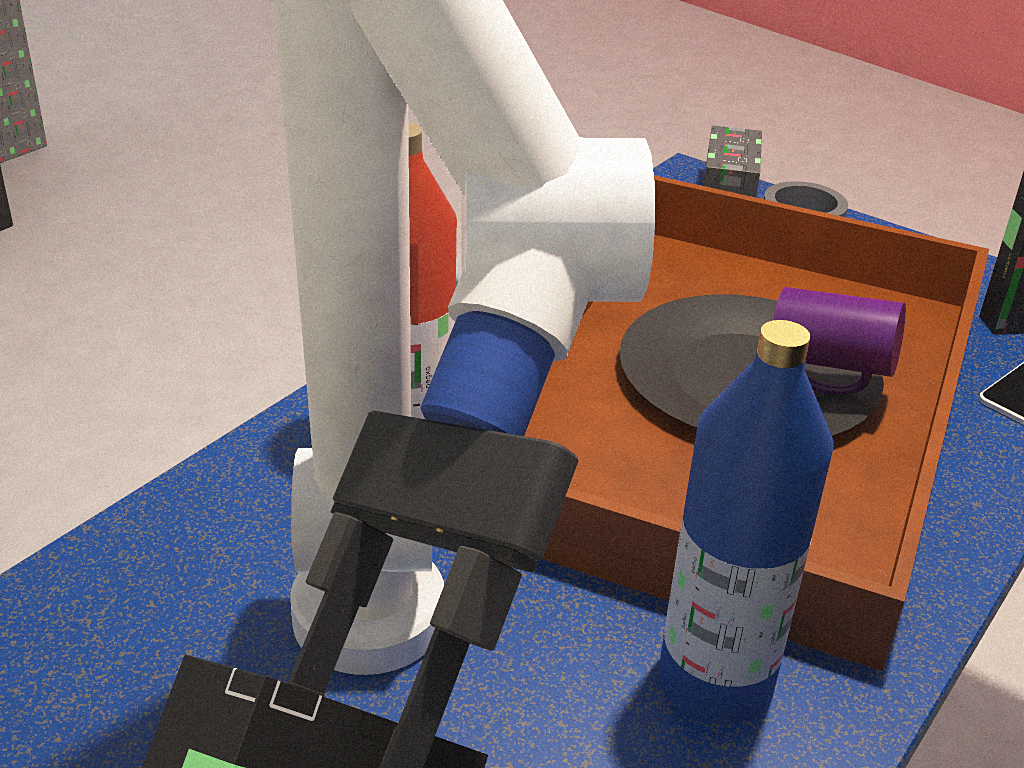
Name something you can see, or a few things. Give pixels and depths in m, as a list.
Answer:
- box (734, 160): 1.523 m
- mug (846, 333): 1.152 m

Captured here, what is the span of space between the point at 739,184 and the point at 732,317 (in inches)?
9.89

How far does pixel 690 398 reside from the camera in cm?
121.6

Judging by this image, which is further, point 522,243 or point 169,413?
point 169,413

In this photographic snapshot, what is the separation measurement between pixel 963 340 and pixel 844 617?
394 mm

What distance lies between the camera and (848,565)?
103.5 centimetres

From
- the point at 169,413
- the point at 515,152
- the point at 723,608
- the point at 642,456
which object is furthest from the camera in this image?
the point at 169,413

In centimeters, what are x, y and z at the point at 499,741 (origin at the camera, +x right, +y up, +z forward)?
(-0.9, -25.5, 87.5)

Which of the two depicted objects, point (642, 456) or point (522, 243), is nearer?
point (522, 243)

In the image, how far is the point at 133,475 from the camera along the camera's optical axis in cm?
236.2

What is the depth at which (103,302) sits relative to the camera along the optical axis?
286.6 centimetres

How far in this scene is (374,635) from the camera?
35.68 inches

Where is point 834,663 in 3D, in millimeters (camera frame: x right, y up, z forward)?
(249, -216, 949)

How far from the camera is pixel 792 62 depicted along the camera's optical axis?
4.349 meters

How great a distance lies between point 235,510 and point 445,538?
1.647 feet

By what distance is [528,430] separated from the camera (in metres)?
1.171

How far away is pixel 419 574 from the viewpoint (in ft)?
3.151

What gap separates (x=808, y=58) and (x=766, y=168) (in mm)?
985
